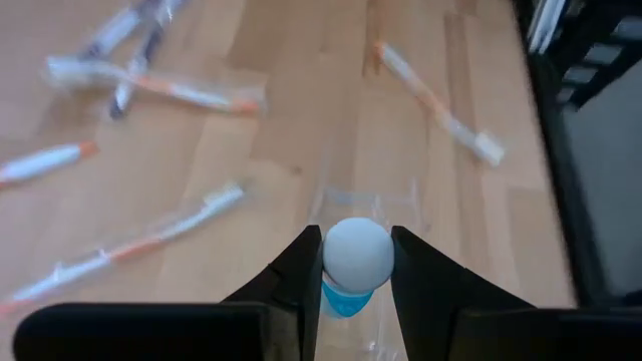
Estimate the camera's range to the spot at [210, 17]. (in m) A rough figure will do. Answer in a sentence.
The spot at [210, 17] appears at a camera distance of 0.36 m.

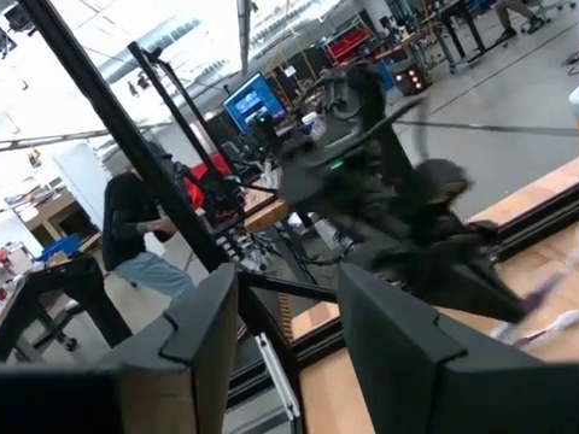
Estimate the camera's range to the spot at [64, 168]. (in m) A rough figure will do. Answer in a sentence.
The spot at [64, 168] appears at a camera distance of 4.79 m.

